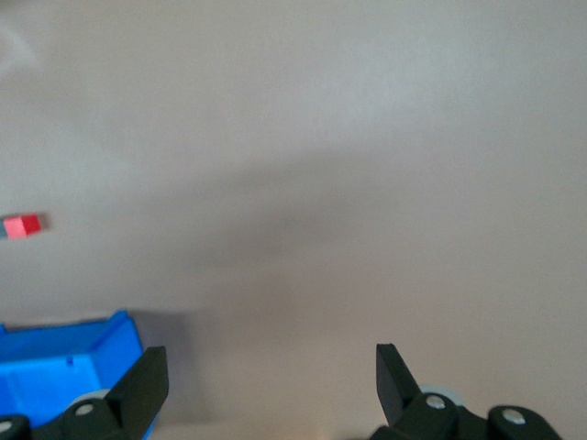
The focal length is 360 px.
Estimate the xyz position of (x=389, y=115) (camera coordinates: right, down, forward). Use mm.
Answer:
(147, -166, 556)

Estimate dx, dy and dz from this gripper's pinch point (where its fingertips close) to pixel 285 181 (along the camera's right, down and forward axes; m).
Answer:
(-0.006, -0.128, 0.439)

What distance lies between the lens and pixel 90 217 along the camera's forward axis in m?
0.663

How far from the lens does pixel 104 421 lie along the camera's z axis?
9.8 cm

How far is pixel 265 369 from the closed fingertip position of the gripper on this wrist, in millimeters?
601

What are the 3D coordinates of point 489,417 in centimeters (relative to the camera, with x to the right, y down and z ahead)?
(5.5, 5.6, 10.0)

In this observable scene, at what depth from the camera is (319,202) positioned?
60.6 centimetres

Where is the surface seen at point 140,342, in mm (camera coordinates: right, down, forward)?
(-316, 247, 720)

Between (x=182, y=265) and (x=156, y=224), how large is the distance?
0.296 feet

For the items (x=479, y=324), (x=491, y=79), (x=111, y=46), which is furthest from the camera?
(x=479, y=324)

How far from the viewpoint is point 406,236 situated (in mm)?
605

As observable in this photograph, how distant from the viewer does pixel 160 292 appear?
2.268 ft

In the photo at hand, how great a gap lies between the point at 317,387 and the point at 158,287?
0.374 m

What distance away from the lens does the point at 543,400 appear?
0.660 m

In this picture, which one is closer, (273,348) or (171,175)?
(171,175)

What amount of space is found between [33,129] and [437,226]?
72.7cm

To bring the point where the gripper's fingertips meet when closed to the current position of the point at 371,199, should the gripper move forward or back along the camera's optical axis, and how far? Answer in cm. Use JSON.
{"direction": "forward", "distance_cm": 43.1}

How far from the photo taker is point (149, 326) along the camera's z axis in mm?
716

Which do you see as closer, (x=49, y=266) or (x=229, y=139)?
(x=229, y=139)

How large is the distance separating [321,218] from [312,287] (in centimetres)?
13.2

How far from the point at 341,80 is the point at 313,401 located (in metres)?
0.615

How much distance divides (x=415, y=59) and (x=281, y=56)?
205 mm

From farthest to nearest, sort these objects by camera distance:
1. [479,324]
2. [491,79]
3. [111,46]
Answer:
[479,324]
[111,46]
[491,79]

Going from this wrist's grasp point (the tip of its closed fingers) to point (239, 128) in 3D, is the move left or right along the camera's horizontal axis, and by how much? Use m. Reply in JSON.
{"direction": "left", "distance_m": 0.082}

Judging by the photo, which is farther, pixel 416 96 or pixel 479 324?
pixel 479 324

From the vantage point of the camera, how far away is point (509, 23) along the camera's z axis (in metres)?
0.503

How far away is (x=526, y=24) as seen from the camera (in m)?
0.501
